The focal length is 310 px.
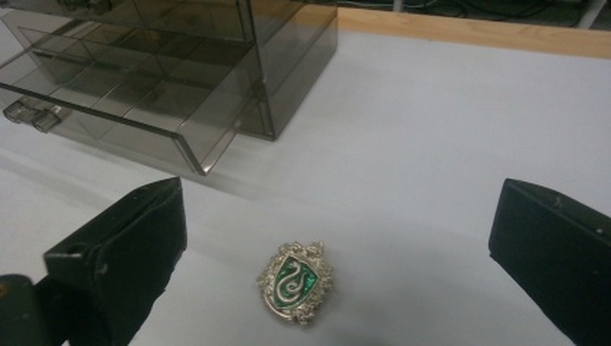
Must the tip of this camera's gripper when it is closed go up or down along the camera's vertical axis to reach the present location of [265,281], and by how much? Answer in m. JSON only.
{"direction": "down", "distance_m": 0.047}

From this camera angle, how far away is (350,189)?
0.627 ft

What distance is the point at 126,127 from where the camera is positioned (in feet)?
0.500

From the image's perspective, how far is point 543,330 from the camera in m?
0.135

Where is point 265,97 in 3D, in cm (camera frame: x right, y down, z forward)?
(-2.4, -4.6, 19.3)

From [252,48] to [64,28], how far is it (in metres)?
0.162

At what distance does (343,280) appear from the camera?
15.6cm

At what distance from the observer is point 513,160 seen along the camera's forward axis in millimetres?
195

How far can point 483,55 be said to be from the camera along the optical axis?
27.2 cm

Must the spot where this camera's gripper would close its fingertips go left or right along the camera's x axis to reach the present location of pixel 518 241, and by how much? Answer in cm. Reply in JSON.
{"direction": "right", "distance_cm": 4.6}

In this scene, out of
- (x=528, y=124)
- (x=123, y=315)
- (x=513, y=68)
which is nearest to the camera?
(x=123, y=315)

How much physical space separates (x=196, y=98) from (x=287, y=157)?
79mm

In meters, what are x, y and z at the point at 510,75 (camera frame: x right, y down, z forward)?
(0.166, -0.078, 0.251)

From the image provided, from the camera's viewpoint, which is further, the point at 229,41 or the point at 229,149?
the point at 229,149

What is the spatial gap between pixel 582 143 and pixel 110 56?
0.328 m

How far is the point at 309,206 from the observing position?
0.608 feet

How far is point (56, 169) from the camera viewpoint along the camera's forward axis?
0.223 metres

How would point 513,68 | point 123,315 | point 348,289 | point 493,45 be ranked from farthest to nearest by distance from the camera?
point 493,45, point 513,68, point 348,289, point 123,315

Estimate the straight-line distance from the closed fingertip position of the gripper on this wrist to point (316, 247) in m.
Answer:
0.050

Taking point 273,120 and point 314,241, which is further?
point 273,120

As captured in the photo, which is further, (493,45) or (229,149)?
(493,45)

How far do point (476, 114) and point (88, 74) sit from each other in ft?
0.996

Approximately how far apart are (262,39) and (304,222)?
104 mm

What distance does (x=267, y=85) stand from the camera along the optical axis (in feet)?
0.619

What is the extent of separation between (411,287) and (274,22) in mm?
160

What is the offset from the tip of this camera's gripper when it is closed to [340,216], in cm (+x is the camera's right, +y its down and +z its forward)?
(1.2, 1.9, 6.7)

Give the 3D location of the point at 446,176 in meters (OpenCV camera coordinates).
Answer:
(0.087, 0.002, 0.192)
